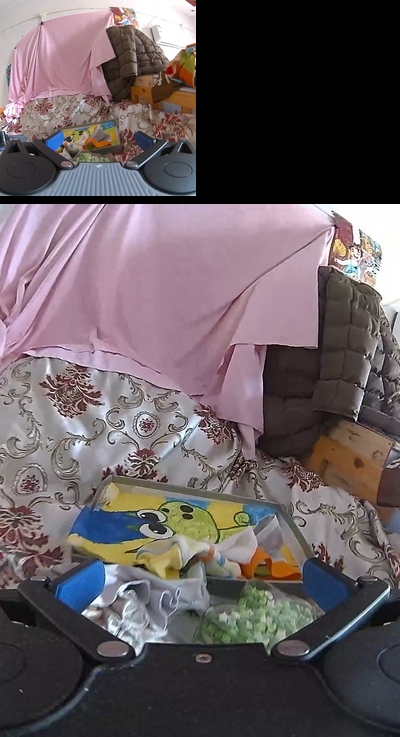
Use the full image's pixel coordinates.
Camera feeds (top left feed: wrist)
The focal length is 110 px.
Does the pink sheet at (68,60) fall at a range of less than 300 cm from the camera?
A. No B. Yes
B
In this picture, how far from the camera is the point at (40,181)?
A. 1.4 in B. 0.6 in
A
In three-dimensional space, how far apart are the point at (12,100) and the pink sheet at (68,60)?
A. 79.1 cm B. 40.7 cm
A
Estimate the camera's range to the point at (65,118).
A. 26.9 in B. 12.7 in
A
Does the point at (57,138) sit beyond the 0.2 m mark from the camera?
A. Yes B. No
B
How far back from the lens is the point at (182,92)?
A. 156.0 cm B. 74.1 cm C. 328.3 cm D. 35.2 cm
D
